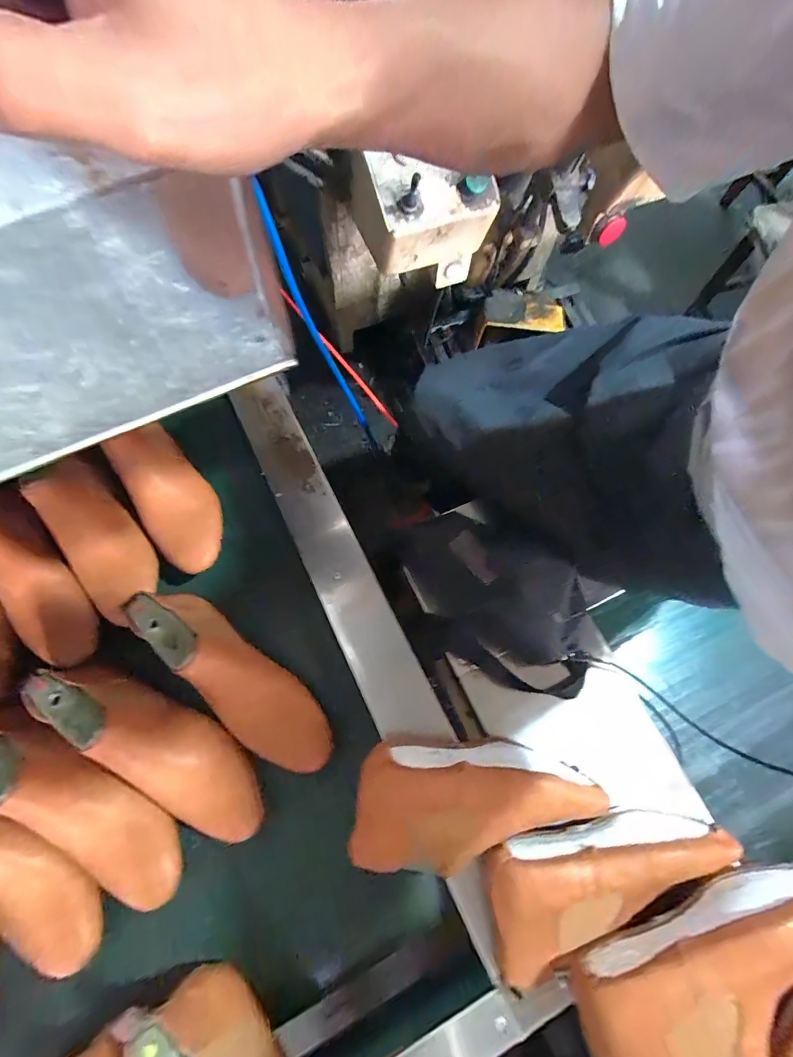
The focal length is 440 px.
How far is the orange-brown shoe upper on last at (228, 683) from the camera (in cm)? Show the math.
Endpoints: (142, 594), (319, 770)
Actual size ≈ 30.3 cm
Size in the image = √((319 − 142)² + (770 − 594)²) = 250 px
Depth = focal length × actual size / size in the image = 440 × 30.3 / 250 = 53.3 cm
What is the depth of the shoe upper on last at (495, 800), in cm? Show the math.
Endpoints: (356, 808), (609, 808)
Actual size ≈ 28.0 cm
Size in the image = 609 − 356 = 253 px
Depth = focal length × actual size / size in the image = 440 × 28.0 / 253 = 48.7 cm
